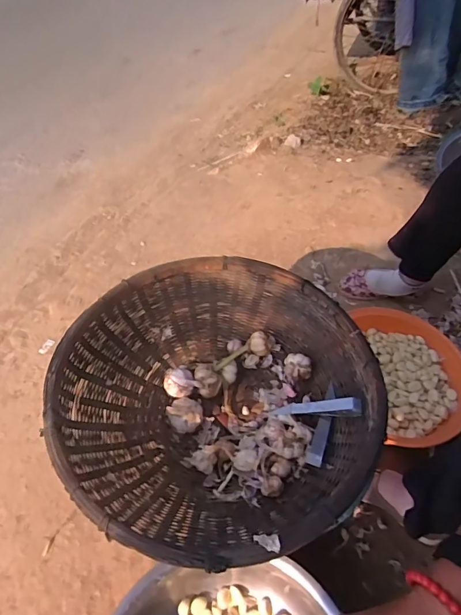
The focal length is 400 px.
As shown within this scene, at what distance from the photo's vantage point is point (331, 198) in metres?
1.283

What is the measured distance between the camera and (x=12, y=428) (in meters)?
0.969

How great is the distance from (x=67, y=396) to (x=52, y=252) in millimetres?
1050

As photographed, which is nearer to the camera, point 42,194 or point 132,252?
point 132,252

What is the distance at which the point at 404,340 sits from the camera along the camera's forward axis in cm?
88.4

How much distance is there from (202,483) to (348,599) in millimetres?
347

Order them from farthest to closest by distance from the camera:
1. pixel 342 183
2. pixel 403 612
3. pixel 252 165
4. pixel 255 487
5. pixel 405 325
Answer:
pixel 252 165
pixel 342 183
pixel 405 325
pixel 255 487
pixel 403 612

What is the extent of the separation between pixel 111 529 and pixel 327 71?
90.65 inches

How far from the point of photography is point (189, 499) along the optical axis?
52.1cm

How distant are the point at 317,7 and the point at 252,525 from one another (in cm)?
264.6

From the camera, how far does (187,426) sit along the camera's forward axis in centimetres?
59.1

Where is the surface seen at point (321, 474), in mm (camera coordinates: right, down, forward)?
(118, 217, 523)

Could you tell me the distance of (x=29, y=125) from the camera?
79.62 inches

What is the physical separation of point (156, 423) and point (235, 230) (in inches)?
32.92

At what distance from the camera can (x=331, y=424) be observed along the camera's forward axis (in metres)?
0.564

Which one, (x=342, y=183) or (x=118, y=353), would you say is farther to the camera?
(x=342, y=183)

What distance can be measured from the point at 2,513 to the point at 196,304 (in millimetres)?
597

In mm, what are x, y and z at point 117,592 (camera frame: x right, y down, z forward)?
(-190, 479, 678)

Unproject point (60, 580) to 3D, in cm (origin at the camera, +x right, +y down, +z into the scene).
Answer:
(-29.8, 47.6, 70.4)

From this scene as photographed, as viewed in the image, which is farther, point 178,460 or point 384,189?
point 384,189

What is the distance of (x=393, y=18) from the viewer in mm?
1587

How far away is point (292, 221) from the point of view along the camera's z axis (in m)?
1.286

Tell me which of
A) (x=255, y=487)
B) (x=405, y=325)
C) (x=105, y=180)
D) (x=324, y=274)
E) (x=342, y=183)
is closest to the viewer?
(x=255, y=487)
